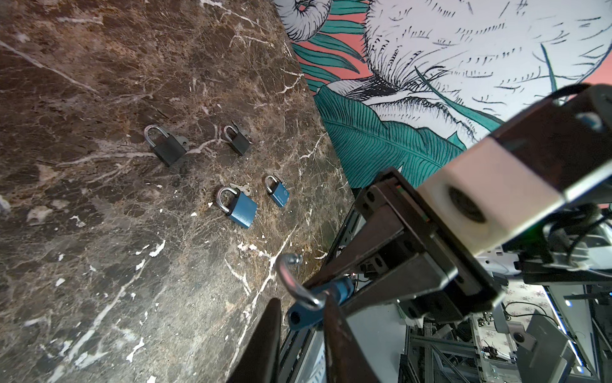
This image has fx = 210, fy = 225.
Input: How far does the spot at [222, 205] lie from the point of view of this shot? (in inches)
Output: 12.7
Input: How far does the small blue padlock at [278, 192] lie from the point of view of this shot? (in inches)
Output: 16.6
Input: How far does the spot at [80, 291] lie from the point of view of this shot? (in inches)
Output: 7.9
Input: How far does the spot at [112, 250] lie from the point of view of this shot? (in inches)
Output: 8.8
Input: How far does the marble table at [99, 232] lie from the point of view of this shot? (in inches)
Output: 8.6
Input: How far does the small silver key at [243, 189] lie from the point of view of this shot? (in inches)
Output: 14.7
